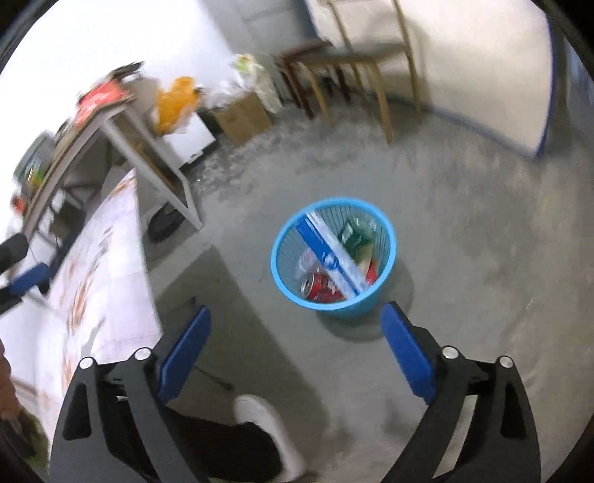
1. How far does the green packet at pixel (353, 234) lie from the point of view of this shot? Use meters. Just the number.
0.399
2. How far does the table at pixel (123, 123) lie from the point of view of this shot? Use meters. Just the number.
1.085
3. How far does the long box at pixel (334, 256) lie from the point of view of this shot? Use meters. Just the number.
0.417
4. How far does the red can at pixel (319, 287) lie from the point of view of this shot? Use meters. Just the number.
0.463
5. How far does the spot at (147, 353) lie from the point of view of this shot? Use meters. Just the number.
0.065
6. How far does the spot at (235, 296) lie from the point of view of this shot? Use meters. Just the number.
0.721
